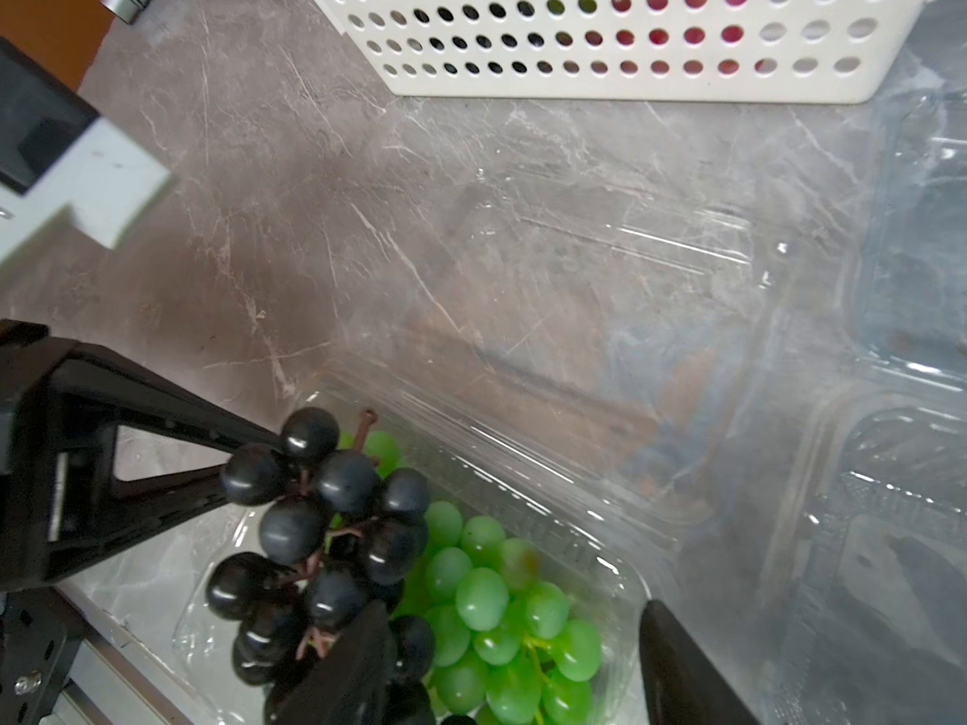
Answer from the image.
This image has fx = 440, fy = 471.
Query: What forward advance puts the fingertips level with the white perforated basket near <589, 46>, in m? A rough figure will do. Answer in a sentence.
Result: The along-axis distance from the fingertips to the white perforated basket near <589, 46> works out to 0.19 m.
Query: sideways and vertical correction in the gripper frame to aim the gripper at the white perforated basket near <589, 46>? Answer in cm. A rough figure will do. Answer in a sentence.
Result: The alignment correction needed for the white perforated basket near <589, 46> in gripper coordinates is 3 cm right and 13 cm up.
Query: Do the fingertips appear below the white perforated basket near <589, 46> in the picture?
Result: Yes.
